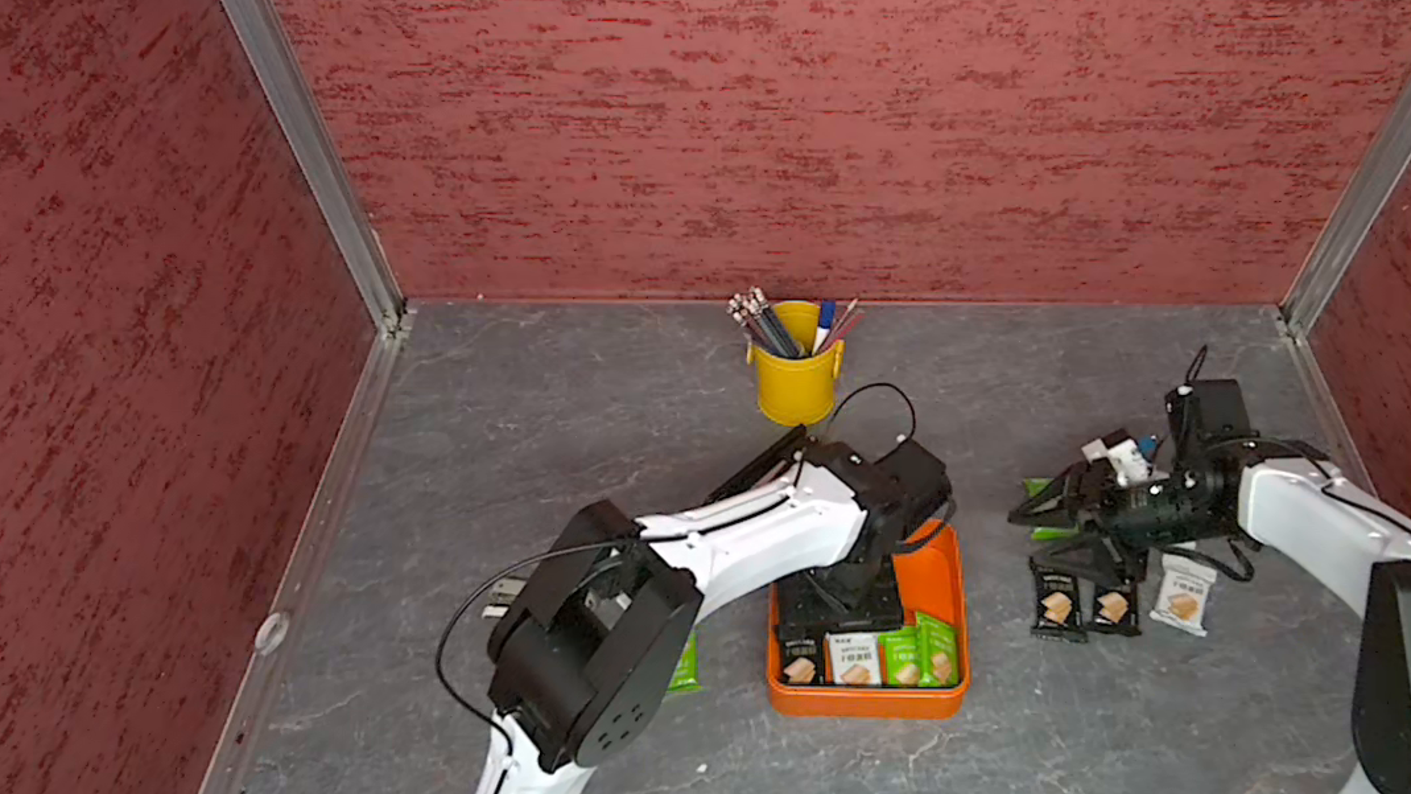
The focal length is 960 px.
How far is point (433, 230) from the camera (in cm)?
118.2
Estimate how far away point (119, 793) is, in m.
0.791
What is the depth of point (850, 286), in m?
1.251
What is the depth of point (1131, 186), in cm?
112.7
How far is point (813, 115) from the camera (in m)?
1.053
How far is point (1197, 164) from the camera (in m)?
1.102
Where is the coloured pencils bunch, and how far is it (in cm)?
(749, 309), 99.1 cm
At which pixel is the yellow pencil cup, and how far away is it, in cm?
(795, 387), 107.4 cm
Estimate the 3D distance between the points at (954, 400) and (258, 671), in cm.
80.7
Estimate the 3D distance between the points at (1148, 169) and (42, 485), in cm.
109.5
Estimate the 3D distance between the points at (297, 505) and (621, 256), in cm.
47.2
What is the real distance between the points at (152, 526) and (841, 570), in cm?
59.9
